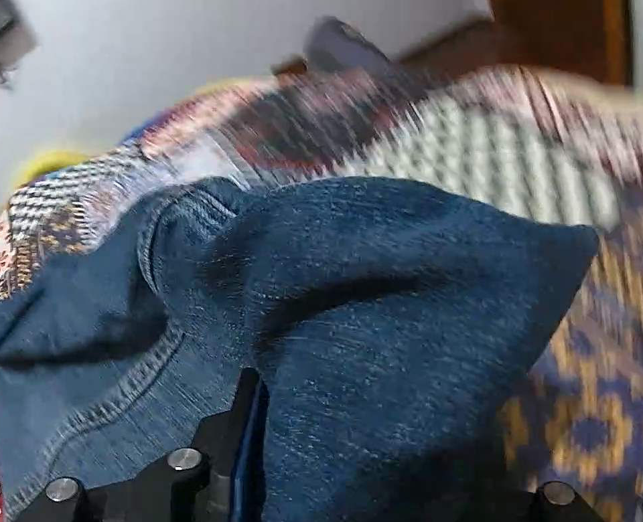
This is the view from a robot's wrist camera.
camera distance the spot at 161,13 minus the spot at 278,423	103.8 cm.
camera range to the blue denim garment at 314,305	10.3 cm.
